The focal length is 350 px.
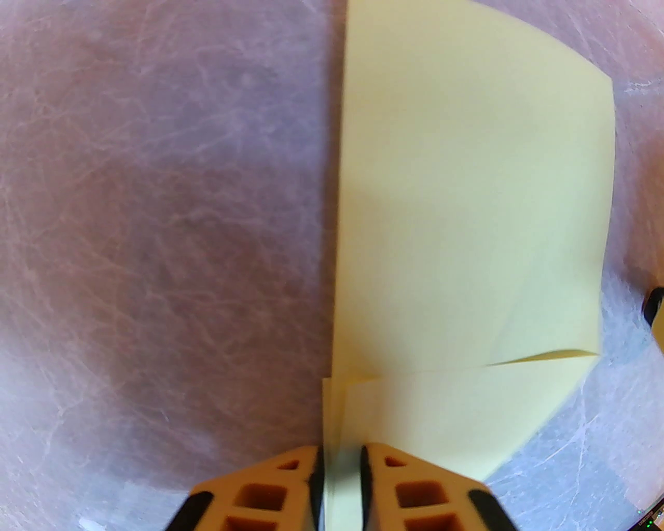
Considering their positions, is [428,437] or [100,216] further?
[428,437]

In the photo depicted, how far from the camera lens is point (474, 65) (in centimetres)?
7.5

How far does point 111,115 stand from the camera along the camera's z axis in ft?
0.218

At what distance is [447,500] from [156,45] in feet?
0.419

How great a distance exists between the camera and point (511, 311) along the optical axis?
0.090 metres

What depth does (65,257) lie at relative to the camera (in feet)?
0.233

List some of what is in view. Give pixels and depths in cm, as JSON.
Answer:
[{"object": "thin pale yellow paper sheet", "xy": [467, 207], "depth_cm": 8.2}]

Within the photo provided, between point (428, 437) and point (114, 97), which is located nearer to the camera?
point (114, 97)

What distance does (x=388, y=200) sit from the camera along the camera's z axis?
8.0 centimetres

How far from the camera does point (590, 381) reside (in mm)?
104

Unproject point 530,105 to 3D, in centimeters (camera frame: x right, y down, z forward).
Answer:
(5.9, -5.1, 7.9)

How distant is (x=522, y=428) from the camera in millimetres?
101

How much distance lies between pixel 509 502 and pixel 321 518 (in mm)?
85

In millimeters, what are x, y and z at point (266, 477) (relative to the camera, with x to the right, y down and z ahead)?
(-15, 45, 69)

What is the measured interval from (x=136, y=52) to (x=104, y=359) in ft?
0.273

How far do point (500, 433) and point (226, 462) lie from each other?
0.291 feet

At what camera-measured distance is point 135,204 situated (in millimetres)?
72
